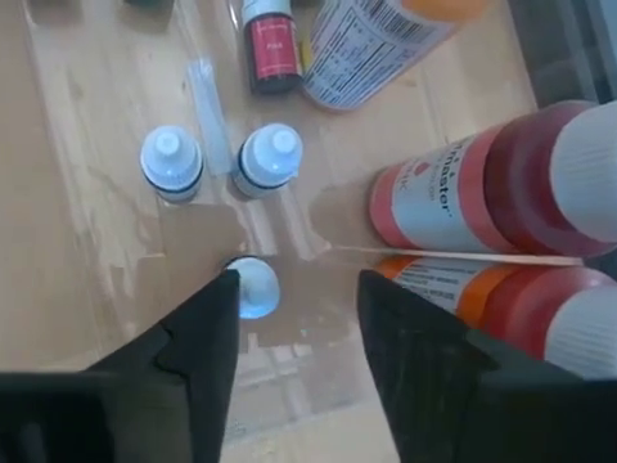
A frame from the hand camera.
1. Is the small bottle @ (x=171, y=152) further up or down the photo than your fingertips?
Up.
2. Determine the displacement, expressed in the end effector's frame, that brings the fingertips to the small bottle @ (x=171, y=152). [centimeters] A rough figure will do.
3 cm to the left, then 4 cm up, then 2 cm forward.
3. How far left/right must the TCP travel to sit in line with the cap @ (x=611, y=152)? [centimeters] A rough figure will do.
5 cm to the right.
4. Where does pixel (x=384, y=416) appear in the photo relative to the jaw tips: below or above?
Below.
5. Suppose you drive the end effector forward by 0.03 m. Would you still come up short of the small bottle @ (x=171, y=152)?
No.
